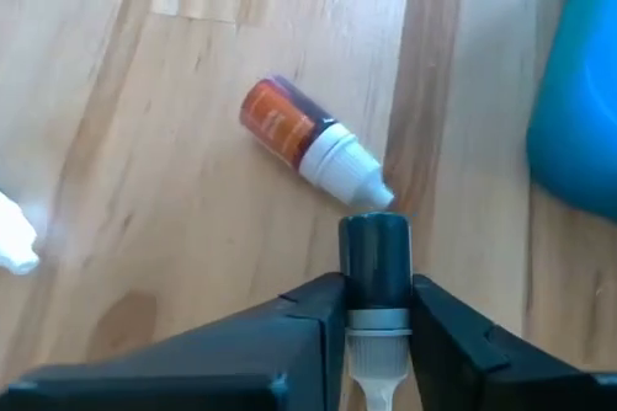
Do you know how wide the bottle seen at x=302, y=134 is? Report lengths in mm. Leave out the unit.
17
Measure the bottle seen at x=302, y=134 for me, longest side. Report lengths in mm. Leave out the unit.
50
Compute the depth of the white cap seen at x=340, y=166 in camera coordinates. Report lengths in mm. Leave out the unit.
106
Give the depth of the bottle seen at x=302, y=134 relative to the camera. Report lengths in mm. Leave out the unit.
108
